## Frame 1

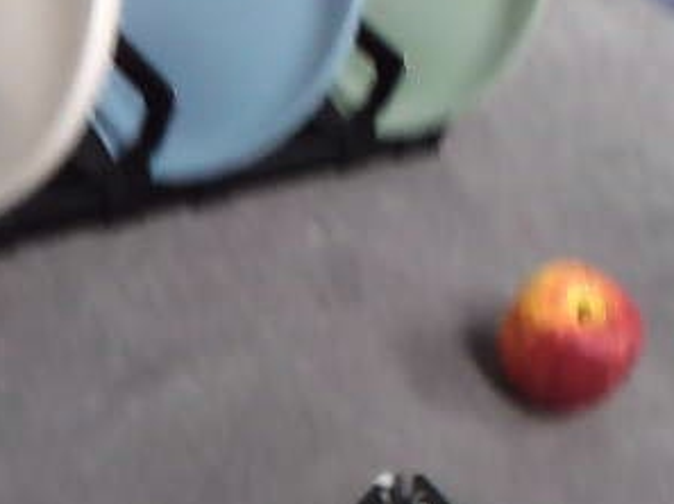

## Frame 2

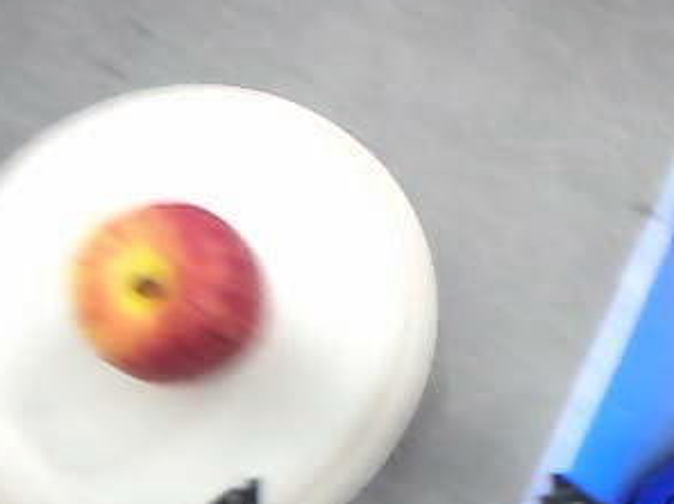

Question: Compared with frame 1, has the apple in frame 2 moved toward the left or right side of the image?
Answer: left

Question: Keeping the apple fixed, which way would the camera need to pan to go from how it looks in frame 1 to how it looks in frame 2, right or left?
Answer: right

